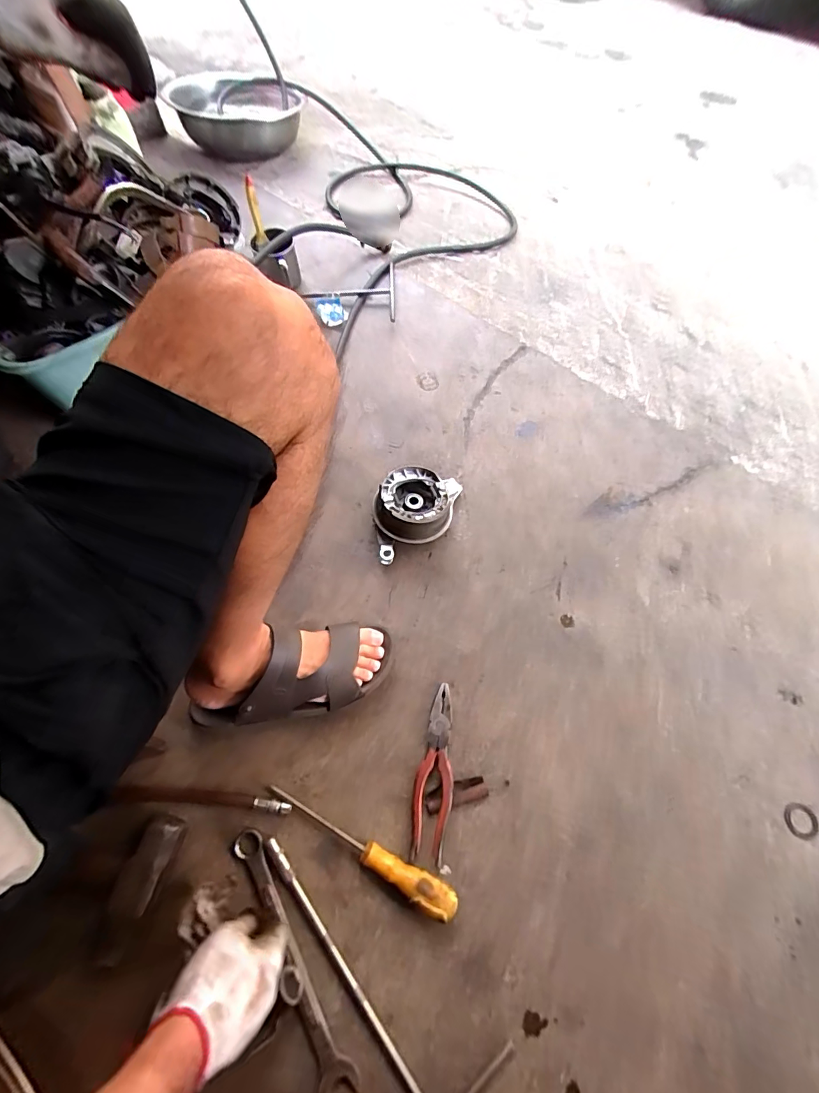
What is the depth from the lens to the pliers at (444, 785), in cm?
53.8
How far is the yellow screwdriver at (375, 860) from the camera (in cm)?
49.9
